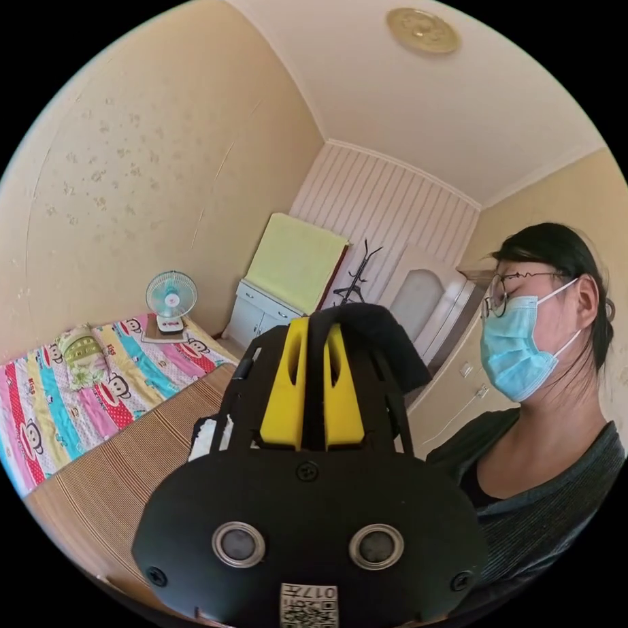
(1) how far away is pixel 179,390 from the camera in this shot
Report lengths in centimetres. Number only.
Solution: 74
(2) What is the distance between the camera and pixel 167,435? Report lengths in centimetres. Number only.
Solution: 53
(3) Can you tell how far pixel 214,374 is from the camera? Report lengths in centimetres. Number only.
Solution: 94
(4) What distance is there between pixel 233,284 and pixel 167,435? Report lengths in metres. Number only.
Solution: 1.53
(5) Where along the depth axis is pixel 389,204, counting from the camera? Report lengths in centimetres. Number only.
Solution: 174
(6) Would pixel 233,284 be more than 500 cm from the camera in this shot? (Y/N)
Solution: N
